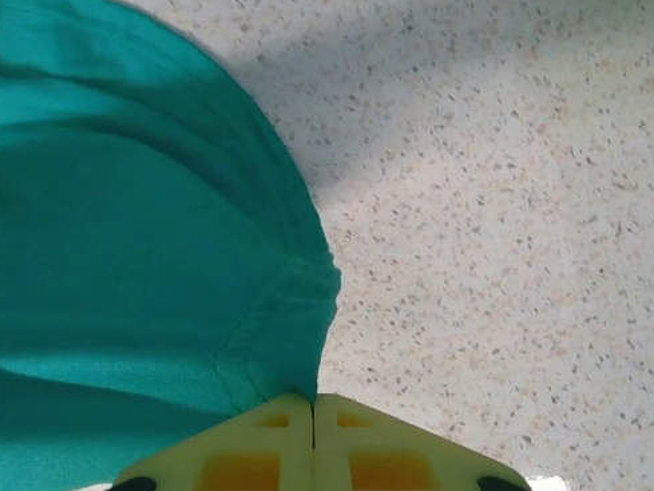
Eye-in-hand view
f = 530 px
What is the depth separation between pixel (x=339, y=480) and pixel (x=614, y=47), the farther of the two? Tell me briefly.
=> Looks like 17.9 centimeters.
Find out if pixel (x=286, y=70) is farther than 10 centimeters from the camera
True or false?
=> True.
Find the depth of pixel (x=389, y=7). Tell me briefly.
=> Roughly 25.2 centimeters.
